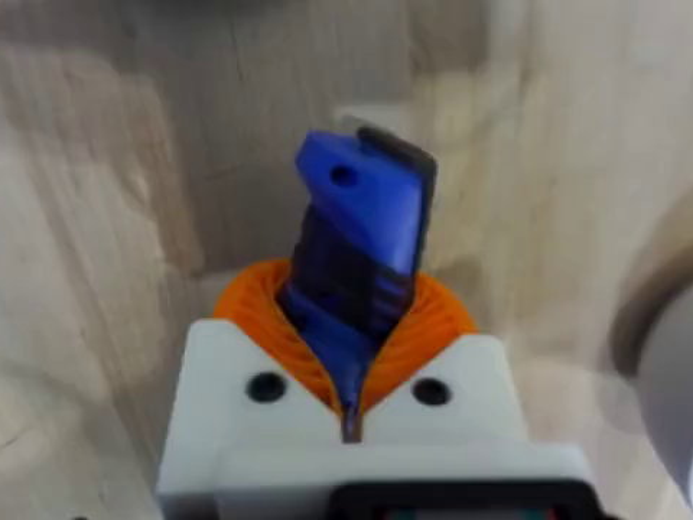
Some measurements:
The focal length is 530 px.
### please estimate depth for point [676, 32]
Reply in plain English.
The estimated depth of point [676, 32] from the camera is 9 inches.

### please estimate depth for point [338, 286]
Reply in plain English.
The estimated depth of point [338, 286] from the camera is 7 inches.

### please estimate depth for point [81, 425]
Reply in plain English.
The estimated depth of point [81, 425] from the camera is 9 inches.

### please estimate depth for point [247, 239]
Reply in plain English.
The estimated depth of point [247, 239] from the camera is 8 inches.

### please estimate depth for point [96, 25]
Reply in plain English.
The estimated depth of point [96, 25] from the camera is 6 inches.

### please estimate depth for point [517, 213]
Reply in plain English.
The estimated depth of point [517, 213] from the camera is 9 inches.

### Give the depth of point [123, 338] relative to the camera. Reply in plain English.
Point [123, 338] lies at roughly 8 inches from the camera.

### Find the real distance, not the image one, between point [81, 425] and point [96, 25]. Reply in plain English.
The 3D distance between point [81, 425] and point [96, 25] comes to 6 inches.

